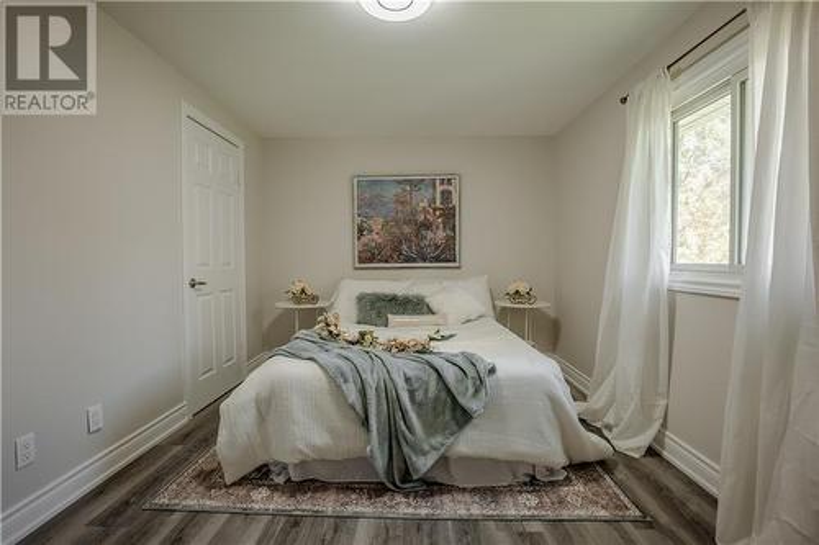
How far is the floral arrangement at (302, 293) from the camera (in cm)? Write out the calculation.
Edges: (286, 294), (318, 294)
Actual span: about 30.9 cm
Apparent span = 318 - 286 = 32 px
Focal length: about 380 px
Depth = focal length * actual span / apparent span = 380 * 30.9 / 32 = 366.9 cm
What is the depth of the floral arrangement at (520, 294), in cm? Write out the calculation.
Edges: (504, 294), (535, 294)
Actual span: about 30.2 cm
Apparent span = 535 - 504 = 31 px
Depth = focal length * actual span / apparent span = 380 * 30.2 / 31 = 370.2 cm
